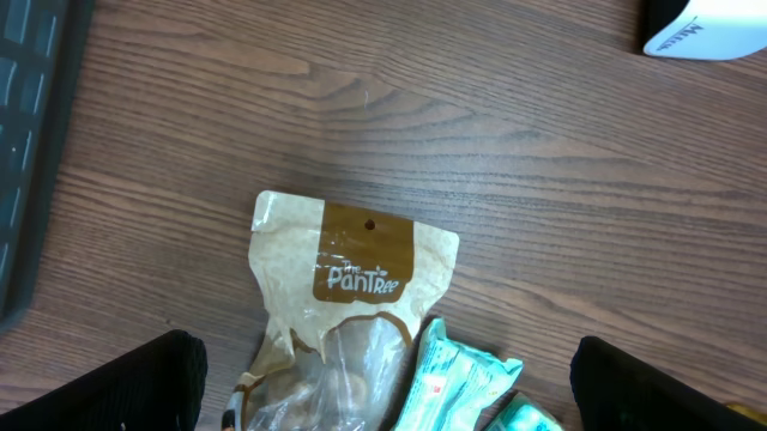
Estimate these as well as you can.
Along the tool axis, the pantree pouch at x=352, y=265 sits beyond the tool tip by 14 centimeters.
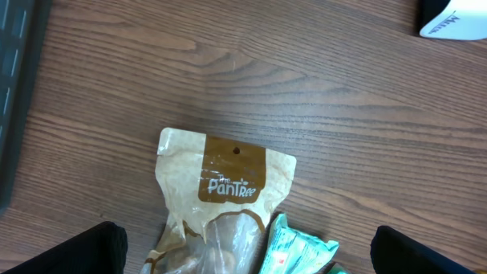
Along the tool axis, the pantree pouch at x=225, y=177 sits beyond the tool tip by 14 centimeters.
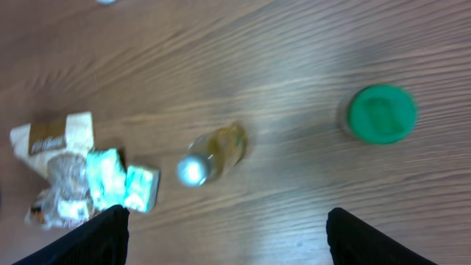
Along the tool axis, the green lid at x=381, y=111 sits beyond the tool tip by 17 centimeters.
